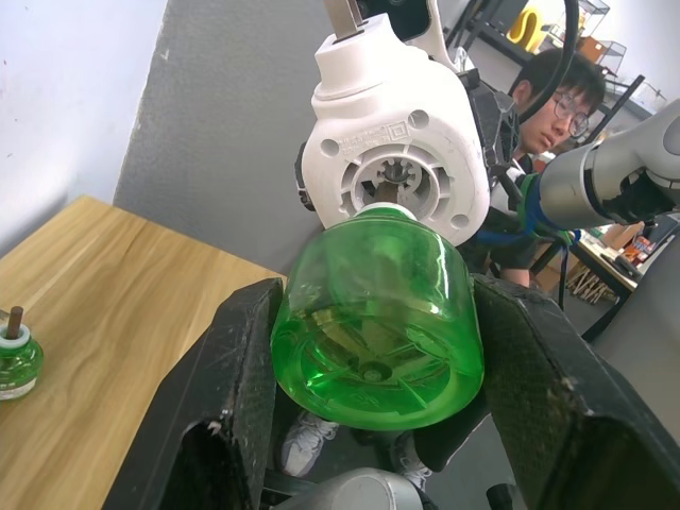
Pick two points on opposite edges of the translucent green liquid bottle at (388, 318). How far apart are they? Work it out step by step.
Actual size ≈ 4.1 cm
Opposite edges: (271, 338), (474, 305)
Apparent size = √((474 − 271)² + (338 − 305)²) = 206 px
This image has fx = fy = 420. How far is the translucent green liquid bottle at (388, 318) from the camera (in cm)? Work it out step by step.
Depth = focal length × actual size / apparent size = 420 × 4.1 / 206 = 8.4 cm
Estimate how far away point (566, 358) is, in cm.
6.3
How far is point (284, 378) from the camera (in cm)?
9.1
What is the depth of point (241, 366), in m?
0.066
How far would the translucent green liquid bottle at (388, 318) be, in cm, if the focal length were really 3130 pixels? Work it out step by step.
Depth = focal length × actual size / apparent size = 3130 × 4.1 / 206 = 62.3 cm
